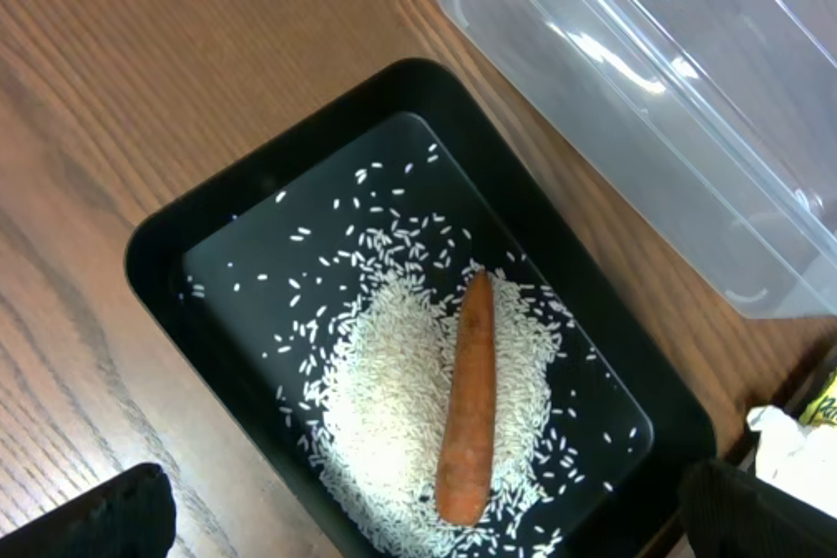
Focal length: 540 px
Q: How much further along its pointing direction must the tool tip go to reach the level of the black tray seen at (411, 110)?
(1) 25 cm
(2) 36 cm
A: 1
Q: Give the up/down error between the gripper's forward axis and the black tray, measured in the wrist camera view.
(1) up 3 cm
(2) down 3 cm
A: 1
